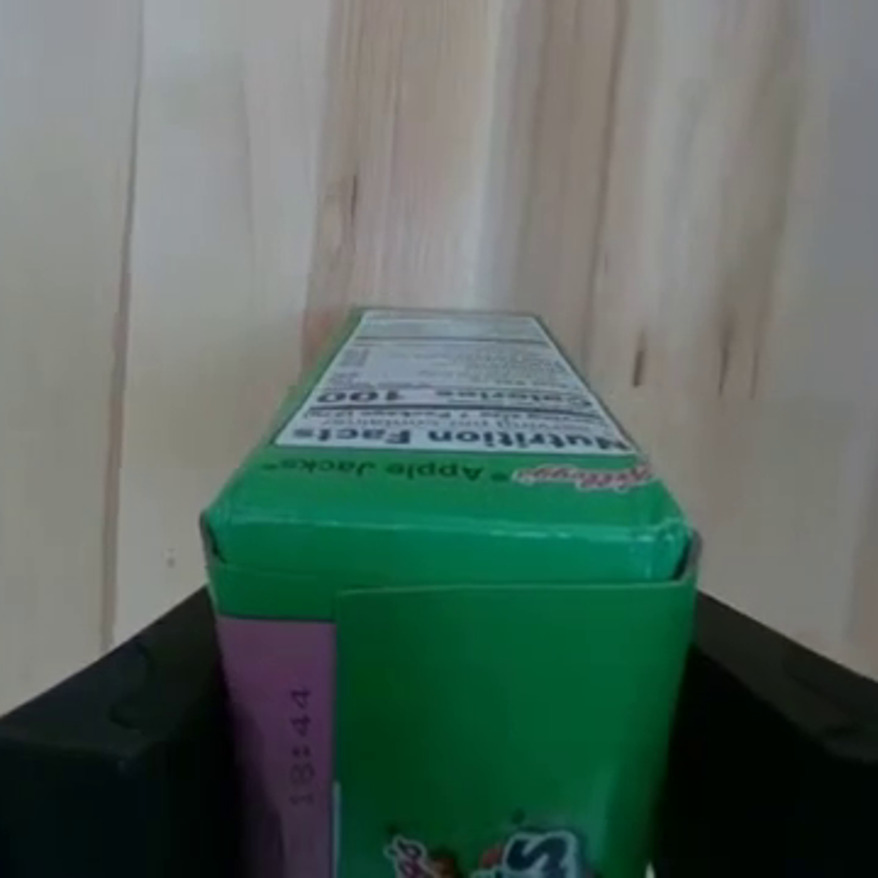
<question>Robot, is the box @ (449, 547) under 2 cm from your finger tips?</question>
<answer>no</answer>
